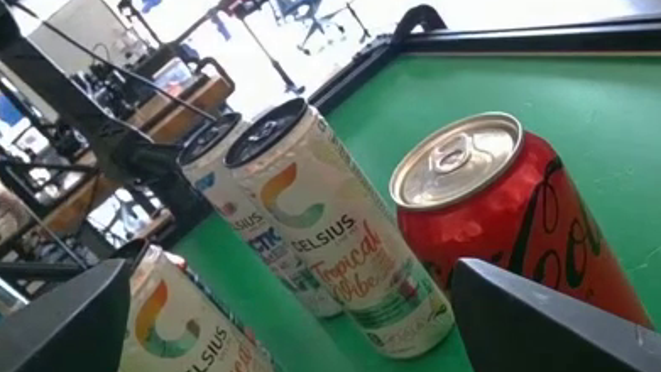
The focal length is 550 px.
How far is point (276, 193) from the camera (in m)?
0.276
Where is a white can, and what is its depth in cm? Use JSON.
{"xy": [196, 367], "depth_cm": 24.9}
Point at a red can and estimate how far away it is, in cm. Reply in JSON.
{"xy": [489, 203], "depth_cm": 19.1}
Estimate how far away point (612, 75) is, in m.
0.417
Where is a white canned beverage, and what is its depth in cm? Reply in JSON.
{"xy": [291, 163], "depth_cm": 27.0}
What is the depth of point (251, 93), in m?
3.623
